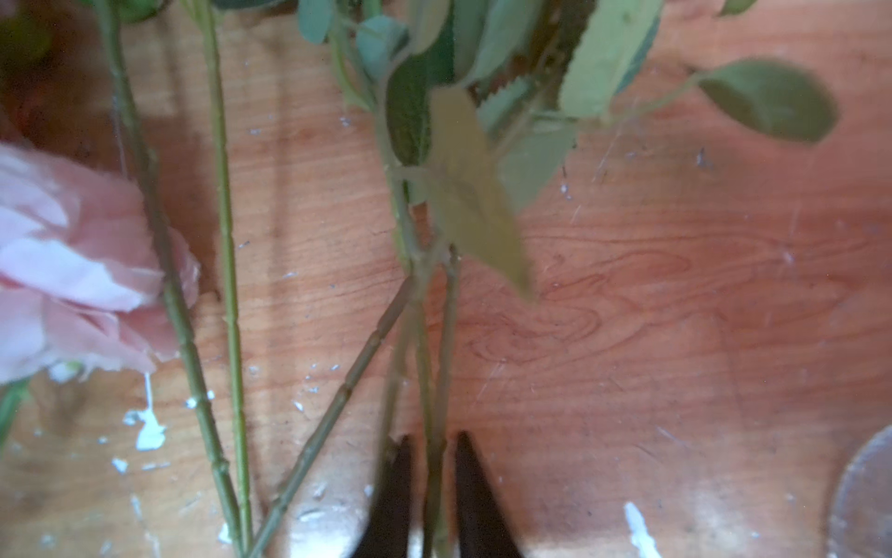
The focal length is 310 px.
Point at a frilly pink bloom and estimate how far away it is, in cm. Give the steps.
Pixel: (81, 277)
Endpoints: (89, 169), (89, 371)
Span in pixels = 371 - 169 = 202 px
True span ≈ 5.5 cm
Distance from the camera = focal length · true span / span in pixels = 310 · 5.5 / 202 = 8.4 cm
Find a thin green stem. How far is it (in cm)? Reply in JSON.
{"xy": [134, 122], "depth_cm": 12.9}
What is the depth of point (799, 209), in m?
0.111
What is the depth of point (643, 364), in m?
0.107
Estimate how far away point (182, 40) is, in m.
0.133
